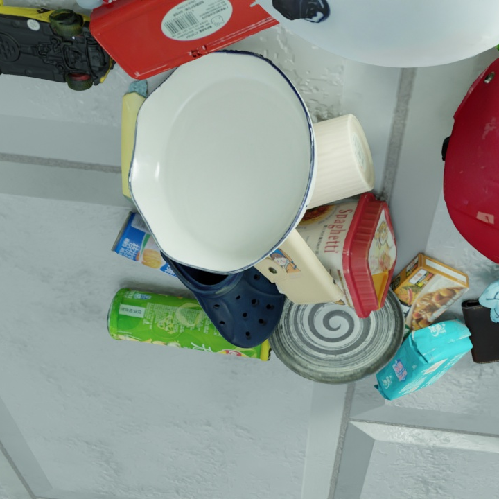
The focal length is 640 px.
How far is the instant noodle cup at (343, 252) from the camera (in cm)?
72.1
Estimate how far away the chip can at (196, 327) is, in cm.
86.0
